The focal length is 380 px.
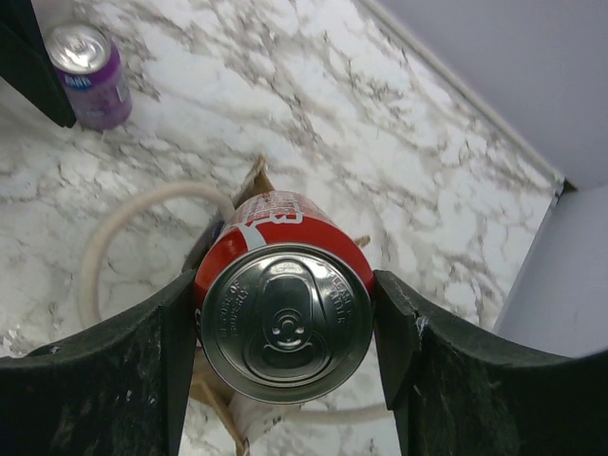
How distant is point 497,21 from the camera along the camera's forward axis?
20.32 inches

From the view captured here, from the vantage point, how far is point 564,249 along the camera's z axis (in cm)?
59.4

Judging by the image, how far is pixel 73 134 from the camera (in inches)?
16.51

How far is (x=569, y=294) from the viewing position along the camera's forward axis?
0.533 meters

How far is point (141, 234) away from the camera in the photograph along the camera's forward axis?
0.423 metres

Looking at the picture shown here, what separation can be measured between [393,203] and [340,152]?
0.105 meters

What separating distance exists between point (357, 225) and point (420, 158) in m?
0.152

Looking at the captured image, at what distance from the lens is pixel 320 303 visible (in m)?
0.116

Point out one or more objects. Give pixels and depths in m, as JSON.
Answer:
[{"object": "red can", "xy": [282, 338], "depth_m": 0.116}]

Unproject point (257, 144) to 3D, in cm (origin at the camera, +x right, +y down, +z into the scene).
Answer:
(-6.2, -11.0, 48.4)

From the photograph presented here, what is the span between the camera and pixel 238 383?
11.9 cm

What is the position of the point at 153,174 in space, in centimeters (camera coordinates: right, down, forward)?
(-17.9, -6.5, 43.9)

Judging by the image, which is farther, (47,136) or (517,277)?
(517,277)

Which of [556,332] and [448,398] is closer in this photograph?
[448,398]

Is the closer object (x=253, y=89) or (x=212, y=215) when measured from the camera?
(x=212, y=215)

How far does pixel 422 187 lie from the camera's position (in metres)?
0.551

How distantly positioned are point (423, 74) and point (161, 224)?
0.454m

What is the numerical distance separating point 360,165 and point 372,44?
201mm
